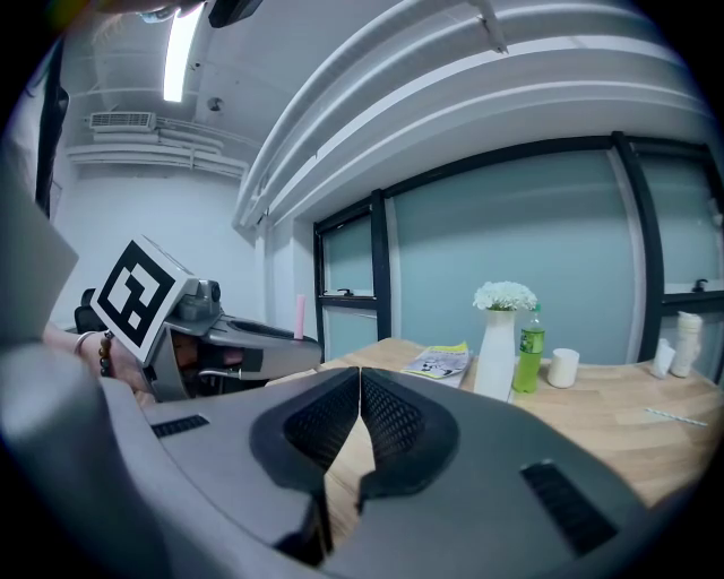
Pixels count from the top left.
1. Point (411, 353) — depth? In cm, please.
About 68.4 centimeters.
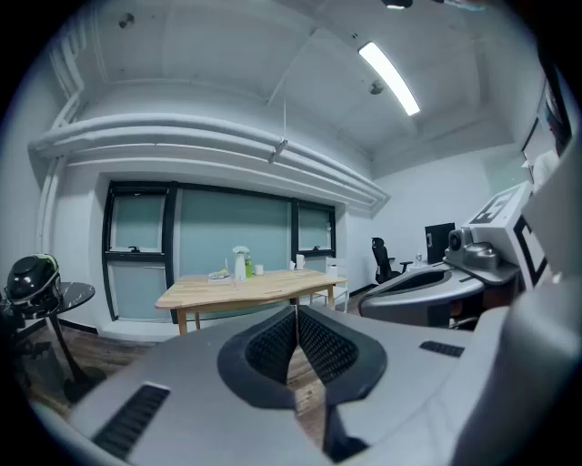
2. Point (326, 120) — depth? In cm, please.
About 202.6 centimeters.
